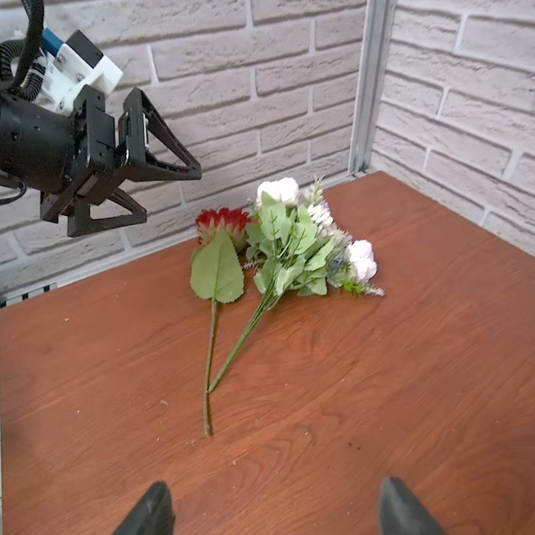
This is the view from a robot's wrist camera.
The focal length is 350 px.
To get rid of the white flower at (359,250) with a single half-width crop, which side should I cut away, left or right? Answer: right
If the right half of the photo were blacked out, could you still see the white flower at (359,250)? Answer: no
